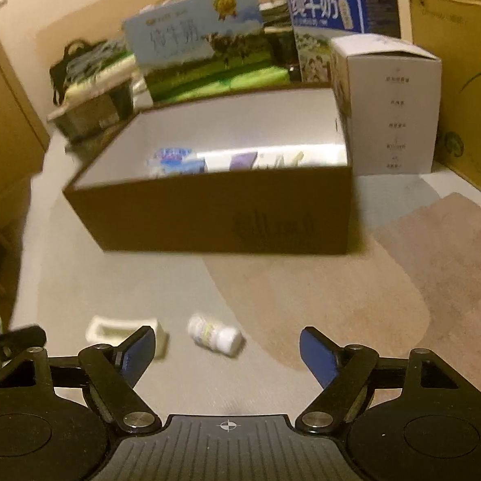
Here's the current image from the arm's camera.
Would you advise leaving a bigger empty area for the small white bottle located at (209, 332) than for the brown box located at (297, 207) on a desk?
No
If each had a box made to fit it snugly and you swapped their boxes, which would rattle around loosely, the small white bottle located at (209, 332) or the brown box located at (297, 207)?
The small white bottle
